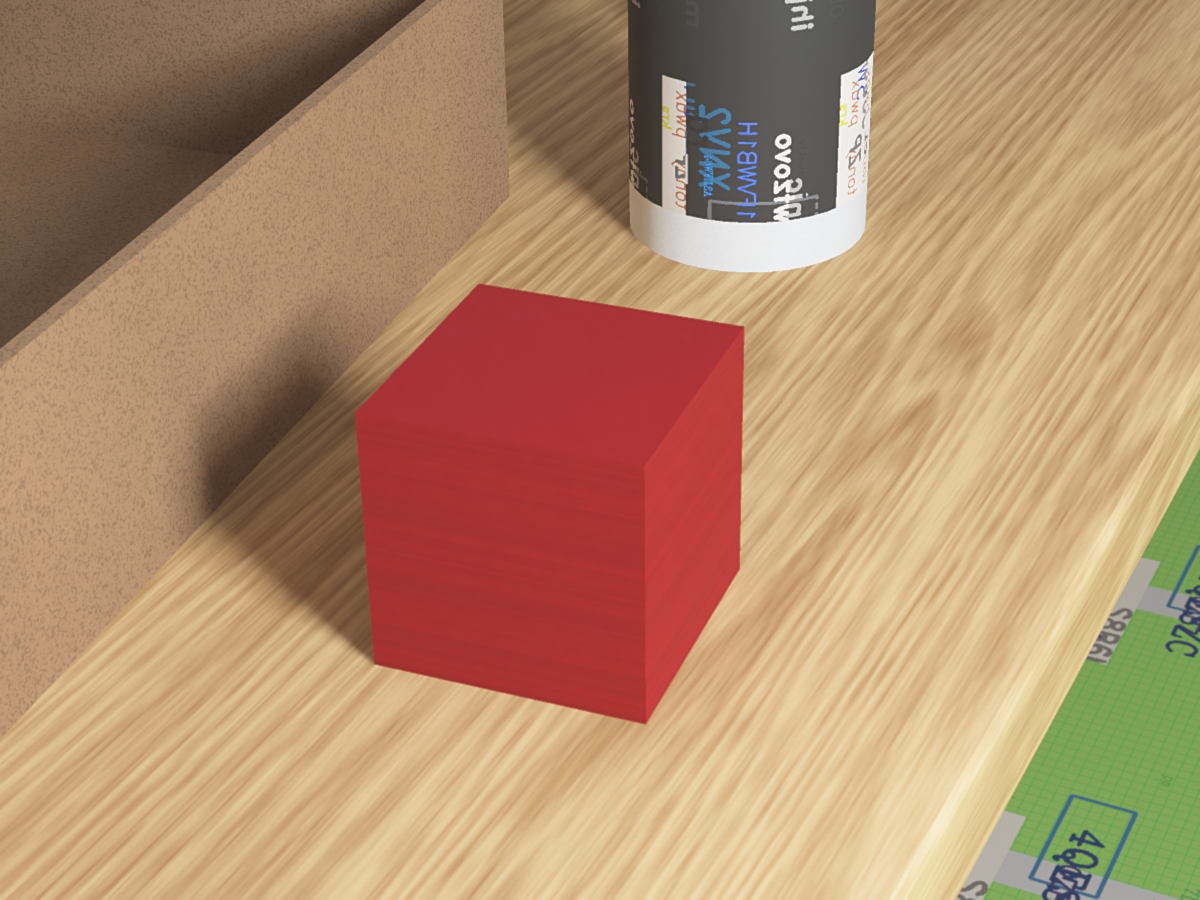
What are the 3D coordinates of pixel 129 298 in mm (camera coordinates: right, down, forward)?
(-99, -32, 494)

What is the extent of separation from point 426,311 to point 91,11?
0.16 m

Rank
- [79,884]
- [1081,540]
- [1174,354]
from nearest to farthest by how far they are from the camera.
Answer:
[79,884]
[1081,540]
[1174,354]

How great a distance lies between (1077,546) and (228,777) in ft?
0.65

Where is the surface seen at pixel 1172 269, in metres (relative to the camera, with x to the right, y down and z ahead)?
(0.159, -0.050, 0.650)

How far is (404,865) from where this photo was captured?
1.437ft

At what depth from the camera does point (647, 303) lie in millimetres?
637

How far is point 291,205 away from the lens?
56.0 cm

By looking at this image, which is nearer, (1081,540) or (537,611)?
(537,611)

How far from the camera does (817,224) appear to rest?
0.65m

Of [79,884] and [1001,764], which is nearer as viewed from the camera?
[79,884]

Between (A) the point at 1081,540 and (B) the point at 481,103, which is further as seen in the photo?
(B) the point at 481,103

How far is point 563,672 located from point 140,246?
128 mm

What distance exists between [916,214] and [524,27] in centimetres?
19.9

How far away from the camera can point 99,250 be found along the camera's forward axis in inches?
26.13

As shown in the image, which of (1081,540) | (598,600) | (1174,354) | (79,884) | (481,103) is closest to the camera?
(79,884)

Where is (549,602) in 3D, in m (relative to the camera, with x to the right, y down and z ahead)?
(-0.010, 0.030, 0.468)

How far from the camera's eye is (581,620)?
46.7 cm

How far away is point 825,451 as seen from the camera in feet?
1.86

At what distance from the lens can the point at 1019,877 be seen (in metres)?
1.42

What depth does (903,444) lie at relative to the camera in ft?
1.87

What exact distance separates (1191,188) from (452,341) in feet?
0.98

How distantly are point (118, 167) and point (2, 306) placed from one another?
94 millimetres
